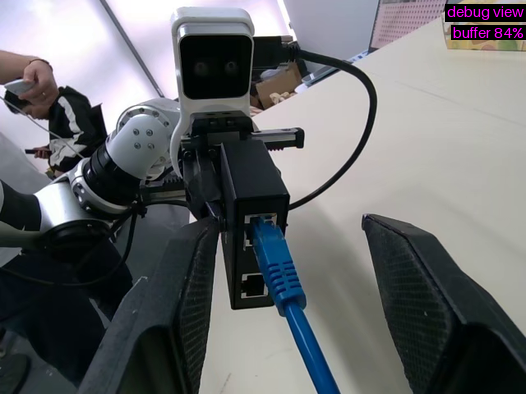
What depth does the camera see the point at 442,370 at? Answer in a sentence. Its depth is about 6.2 cm.
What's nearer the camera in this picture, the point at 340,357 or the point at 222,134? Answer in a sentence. Pretty sure it's the point at 222,134.
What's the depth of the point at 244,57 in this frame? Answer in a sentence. Its depth is about 17.6 cm.
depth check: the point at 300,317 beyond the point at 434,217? No
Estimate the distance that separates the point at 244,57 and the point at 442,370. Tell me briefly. 16.4 cm or so.
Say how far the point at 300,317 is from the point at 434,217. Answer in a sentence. I'd say 25.6 cm.
